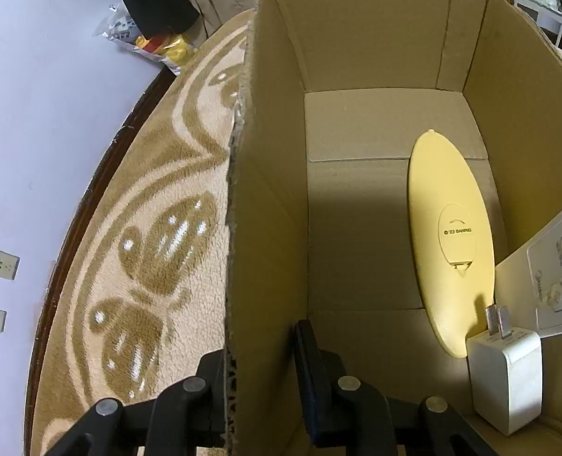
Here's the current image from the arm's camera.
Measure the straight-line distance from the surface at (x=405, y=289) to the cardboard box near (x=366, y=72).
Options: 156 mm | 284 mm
156 mm
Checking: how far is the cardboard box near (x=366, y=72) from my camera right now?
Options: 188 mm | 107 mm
188 mm
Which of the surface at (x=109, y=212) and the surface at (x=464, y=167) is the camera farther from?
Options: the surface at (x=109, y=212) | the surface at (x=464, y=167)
the surface at (x=109, y=212)
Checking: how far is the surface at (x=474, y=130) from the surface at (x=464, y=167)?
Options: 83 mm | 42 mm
42 mm
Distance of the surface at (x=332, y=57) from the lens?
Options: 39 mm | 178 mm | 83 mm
178 mm
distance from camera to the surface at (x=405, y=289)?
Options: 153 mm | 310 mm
153 mm
